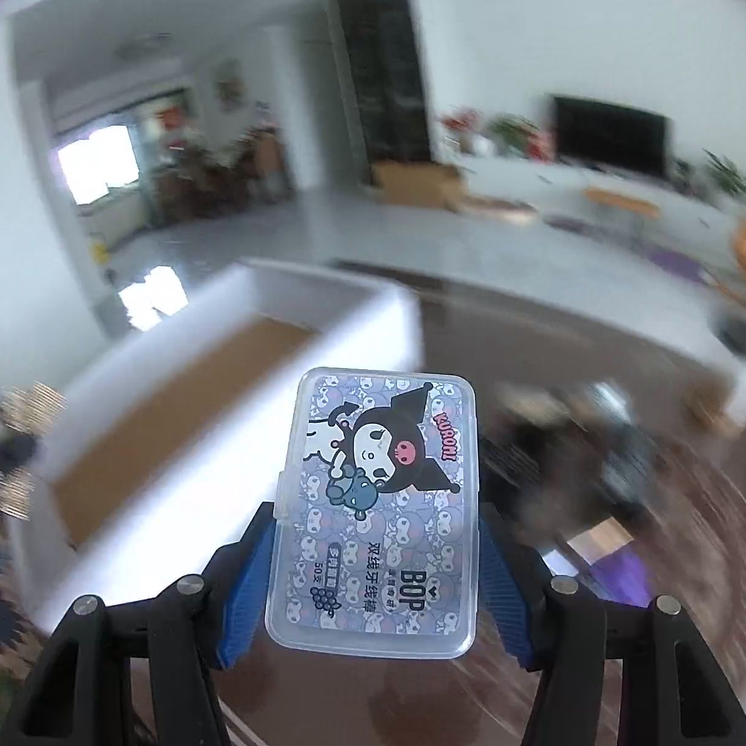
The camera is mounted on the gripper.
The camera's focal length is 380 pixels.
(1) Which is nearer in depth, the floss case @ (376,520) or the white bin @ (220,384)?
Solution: floss case
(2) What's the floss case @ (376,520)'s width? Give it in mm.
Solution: 61
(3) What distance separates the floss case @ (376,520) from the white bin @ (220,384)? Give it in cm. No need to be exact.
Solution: 45
